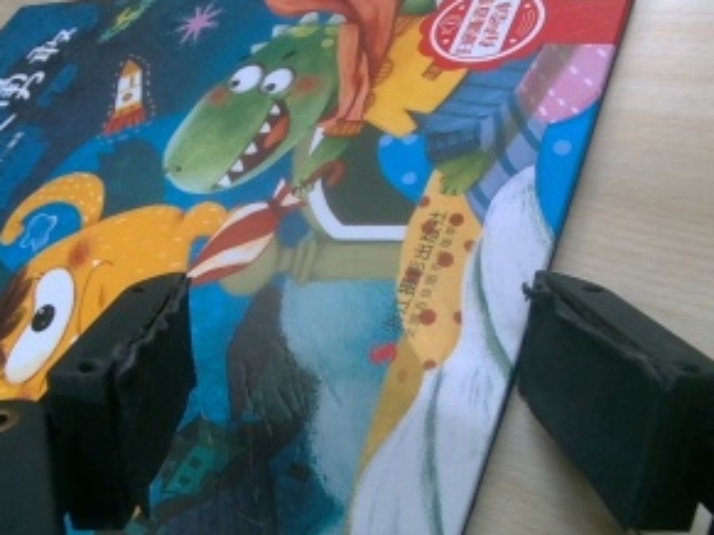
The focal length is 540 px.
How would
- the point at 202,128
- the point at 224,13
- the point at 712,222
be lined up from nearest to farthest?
the point at 712,222 → the point at 202,128 → the point at 224,13

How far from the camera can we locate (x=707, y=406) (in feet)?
0.222

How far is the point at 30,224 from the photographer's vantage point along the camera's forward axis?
19.0cm

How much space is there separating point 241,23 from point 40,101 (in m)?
0.103

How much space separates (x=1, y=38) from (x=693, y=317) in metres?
0.351

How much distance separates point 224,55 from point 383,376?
14.9 centimetres

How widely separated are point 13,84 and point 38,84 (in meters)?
0.020

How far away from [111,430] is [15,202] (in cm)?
17.8

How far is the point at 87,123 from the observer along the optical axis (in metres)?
0.213

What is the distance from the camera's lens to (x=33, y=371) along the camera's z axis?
0.154m

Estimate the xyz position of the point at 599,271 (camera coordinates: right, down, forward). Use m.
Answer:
(0.054, 0.001, 0.125)

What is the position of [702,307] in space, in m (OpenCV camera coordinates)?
(0.075, 0.009, 0.124)

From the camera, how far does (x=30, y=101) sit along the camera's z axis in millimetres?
237

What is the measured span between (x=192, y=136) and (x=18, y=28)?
0.186m

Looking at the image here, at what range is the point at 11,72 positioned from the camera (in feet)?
0.852

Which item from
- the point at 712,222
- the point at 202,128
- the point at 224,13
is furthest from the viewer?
the point at 224,13

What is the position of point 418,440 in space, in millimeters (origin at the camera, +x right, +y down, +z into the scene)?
(13, 38, 120)

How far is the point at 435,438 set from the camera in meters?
0.119

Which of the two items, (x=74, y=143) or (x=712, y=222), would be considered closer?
(x=712, y=222)

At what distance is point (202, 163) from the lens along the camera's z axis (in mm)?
181

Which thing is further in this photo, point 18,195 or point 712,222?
point 18,195

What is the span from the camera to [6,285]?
17.6 cm
